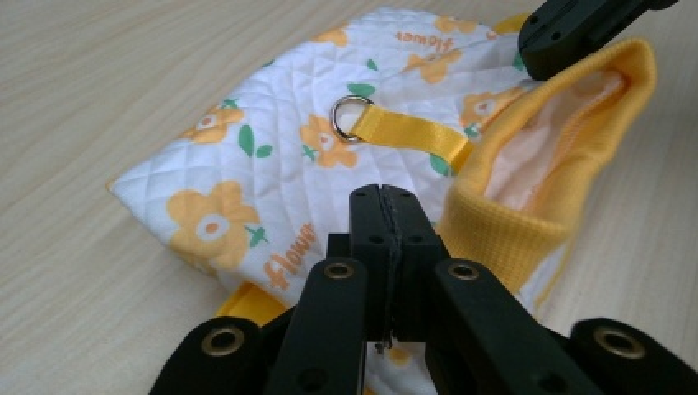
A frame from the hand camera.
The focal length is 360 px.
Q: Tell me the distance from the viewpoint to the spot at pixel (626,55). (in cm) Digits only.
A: 13
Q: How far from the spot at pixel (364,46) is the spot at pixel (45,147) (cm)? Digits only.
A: 16
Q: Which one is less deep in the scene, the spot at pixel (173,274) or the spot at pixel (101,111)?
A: spot at pixel (173,274)
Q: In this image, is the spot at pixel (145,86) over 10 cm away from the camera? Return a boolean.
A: true
